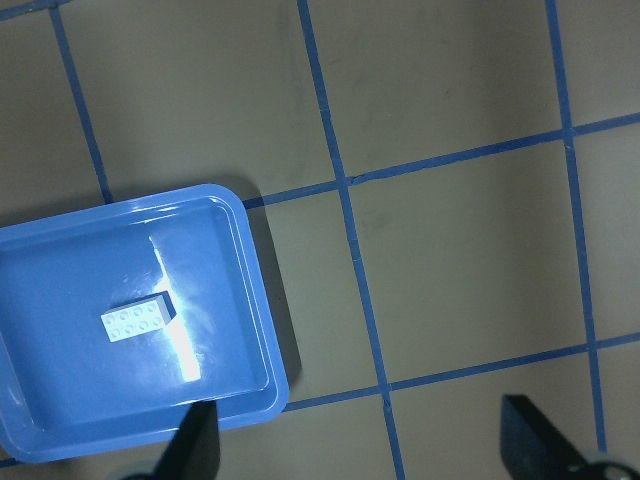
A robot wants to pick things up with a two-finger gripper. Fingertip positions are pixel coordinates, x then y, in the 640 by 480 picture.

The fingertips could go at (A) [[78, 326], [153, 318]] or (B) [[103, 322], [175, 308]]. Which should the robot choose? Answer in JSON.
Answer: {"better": "B", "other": "finger_hits_object"}

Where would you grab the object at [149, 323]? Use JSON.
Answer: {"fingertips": [[130, 292], [147, 337]]}

